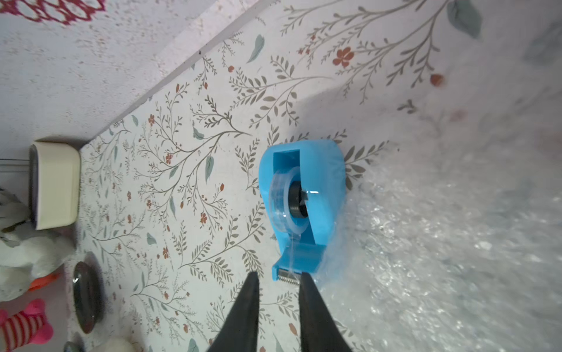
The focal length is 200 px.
**Distance of the bubble wrap located at (440, 274) relative to the blue tape dispenser located at (301, 179)?**
10.4 centimetres

**Is the blue tape dispenser small enough across to fit a 7 centimetres opening?**
yep

**Out of the blue tape dispenser and the black plate located at (85, 281), which one is the farther away?**
the black plate

**What's the camera depth reading for the bubble wrap?**
12.5 centimetres

